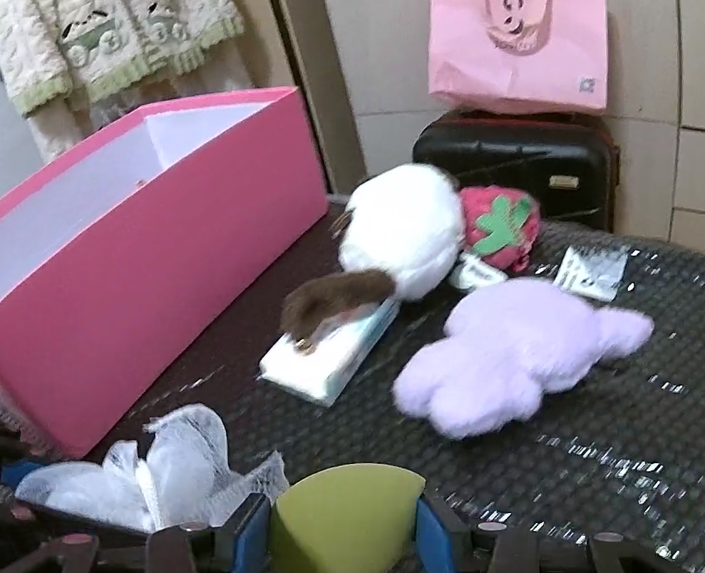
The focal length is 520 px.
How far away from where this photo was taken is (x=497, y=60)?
842 millimetres

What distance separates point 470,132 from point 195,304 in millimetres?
705

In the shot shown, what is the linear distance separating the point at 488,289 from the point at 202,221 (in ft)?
0.592

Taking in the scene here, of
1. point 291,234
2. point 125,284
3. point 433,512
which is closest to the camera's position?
point 433,512

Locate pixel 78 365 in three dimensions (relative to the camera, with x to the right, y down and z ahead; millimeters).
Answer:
(-151, 38, 264)

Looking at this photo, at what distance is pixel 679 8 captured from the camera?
2.433 feet

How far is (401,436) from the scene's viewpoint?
0.243m

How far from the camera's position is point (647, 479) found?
194mm

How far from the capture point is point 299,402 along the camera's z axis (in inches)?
10.84

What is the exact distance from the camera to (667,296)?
283 millimetres

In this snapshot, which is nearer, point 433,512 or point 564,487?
point 433,512

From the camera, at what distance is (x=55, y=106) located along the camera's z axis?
3.081 ft

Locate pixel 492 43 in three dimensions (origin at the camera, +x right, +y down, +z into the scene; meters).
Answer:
(0.241, -0.432, 0.839)

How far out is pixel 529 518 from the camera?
0.634 feet

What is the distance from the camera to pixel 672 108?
34.01 inches

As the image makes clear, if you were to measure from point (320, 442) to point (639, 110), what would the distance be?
972mm

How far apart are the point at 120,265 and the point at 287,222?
0.492ft

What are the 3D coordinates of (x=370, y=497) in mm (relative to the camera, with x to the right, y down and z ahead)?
(5, 55, 133)

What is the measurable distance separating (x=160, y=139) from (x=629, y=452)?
1.575 ft

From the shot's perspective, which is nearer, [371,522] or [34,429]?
[371,522]

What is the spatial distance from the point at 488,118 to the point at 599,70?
9.12 inches

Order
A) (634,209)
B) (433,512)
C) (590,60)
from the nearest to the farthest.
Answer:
(433,512) → (590,60) → (634,209)

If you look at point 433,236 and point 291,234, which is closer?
point 433,236
